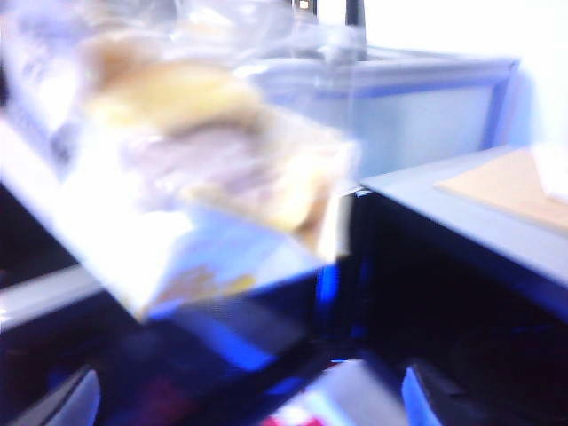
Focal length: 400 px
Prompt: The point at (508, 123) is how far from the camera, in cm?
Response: 85.5 centimetres

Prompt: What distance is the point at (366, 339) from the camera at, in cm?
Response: 50.1 centimetres

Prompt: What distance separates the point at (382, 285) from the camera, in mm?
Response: 458 millimetres

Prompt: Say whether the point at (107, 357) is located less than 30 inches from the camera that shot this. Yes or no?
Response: yes

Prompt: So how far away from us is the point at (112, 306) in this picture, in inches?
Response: 11.2 inches

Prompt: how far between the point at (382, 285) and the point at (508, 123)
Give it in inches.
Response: 23.5 inches

